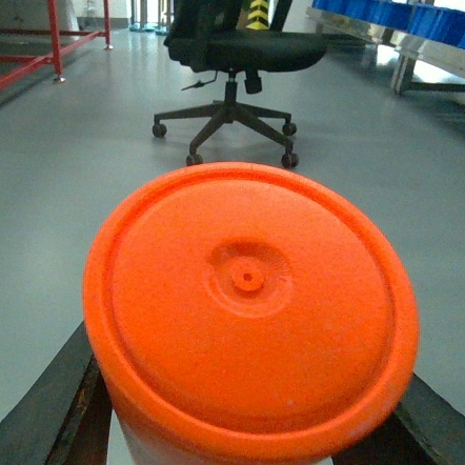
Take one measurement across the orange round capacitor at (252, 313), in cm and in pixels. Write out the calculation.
Real size ≈ 5.0 cm
Endpoints: (83, 313), (417, 313)
Size in the image = 417 - 83 = 334 px
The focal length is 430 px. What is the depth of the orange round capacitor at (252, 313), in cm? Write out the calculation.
Depth = focal length × real size / size in the image = 430 × 5.0 / 334 = 6.4 cm
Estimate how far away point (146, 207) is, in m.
0.067
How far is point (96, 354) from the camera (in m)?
0.062
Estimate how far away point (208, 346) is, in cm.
6.1
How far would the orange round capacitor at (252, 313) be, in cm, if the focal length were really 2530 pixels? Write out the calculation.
Depth = focal length × real size / size in the image = 2530 × 5.0 / 334 = 37.9 cm
